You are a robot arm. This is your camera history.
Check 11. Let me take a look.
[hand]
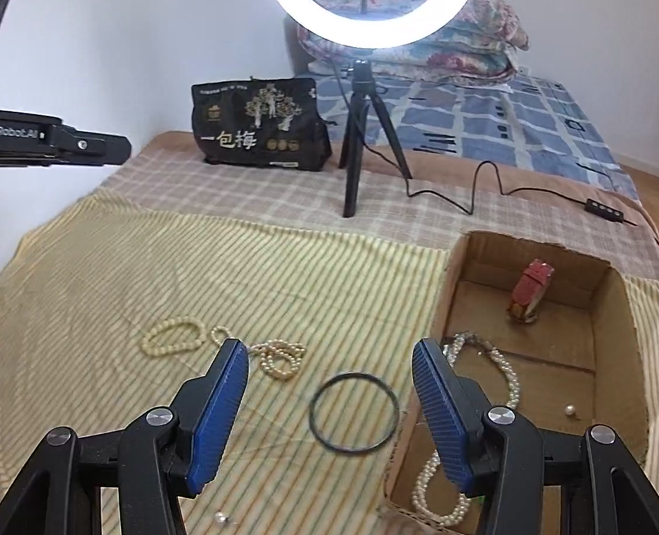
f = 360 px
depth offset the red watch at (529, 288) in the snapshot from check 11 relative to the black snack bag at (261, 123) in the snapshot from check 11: -10 inches
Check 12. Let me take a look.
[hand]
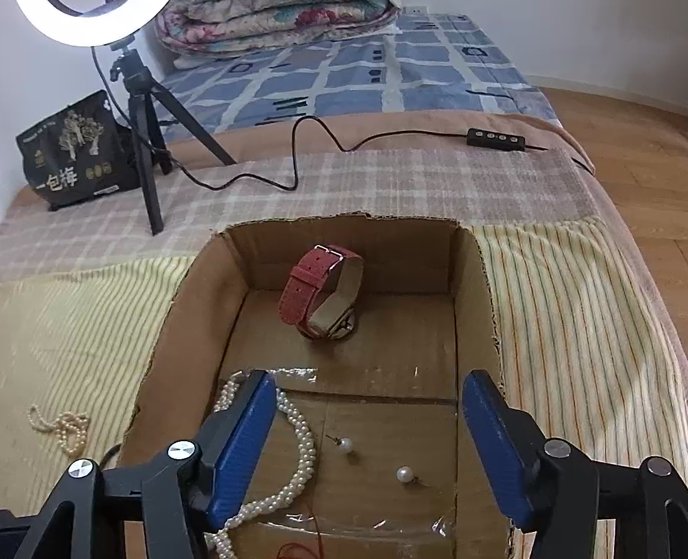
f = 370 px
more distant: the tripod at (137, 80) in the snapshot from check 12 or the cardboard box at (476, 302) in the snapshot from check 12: the tripod
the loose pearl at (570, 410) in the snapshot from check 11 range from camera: 9 inches
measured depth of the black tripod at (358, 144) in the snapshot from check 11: 17 inches
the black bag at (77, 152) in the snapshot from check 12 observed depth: 16 inches
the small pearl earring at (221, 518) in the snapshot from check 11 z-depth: 8 inches
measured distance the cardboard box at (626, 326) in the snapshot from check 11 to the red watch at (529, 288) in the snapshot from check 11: 4 inches
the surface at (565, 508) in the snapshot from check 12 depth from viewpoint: 2 inches
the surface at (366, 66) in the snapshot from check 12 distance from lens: 27 inches
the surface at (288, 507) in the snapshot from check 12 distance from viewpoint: 7 inches
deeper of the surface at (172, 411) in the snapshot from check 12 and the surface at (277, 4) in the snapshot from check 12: the surface at (277, 4) in the snapshot from check 12
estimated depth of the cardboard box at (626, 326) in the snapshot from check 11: 9 inches
